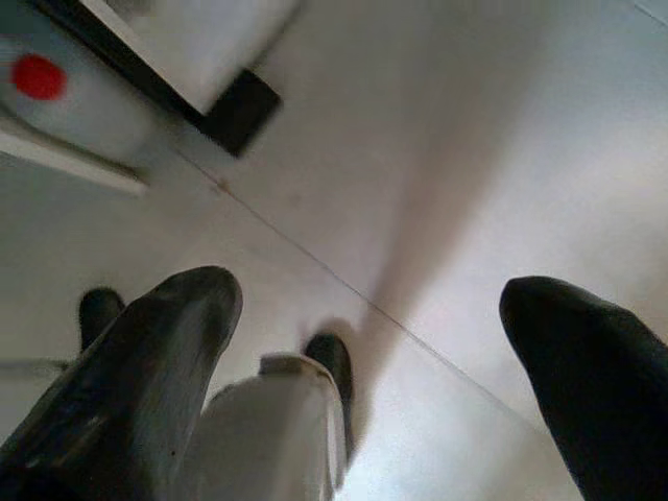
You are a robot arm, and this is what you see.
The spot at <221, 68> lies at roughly 0.572 metres from the camera.
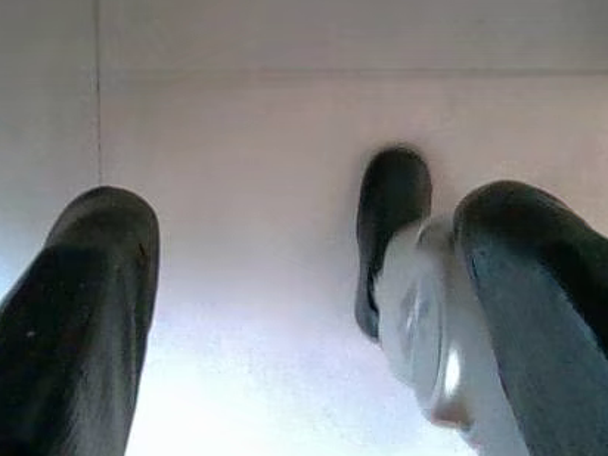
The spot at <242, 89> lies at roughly 0.608 metres from the camera.
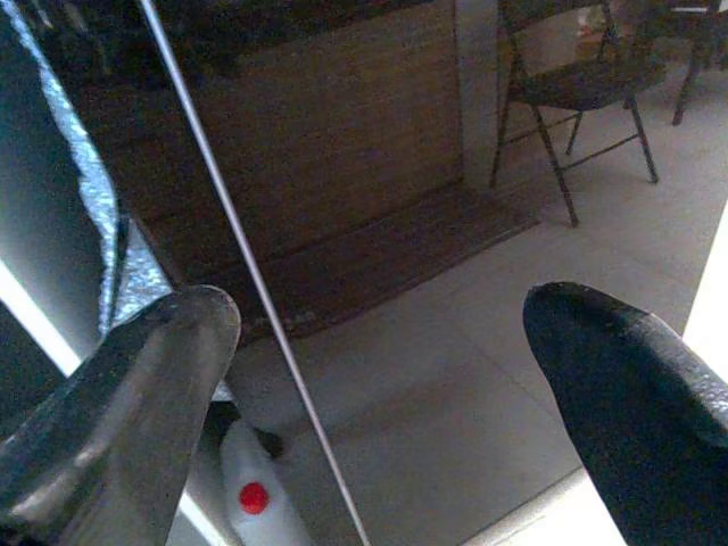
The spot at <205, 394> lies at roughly 0.084 metres from the camera.
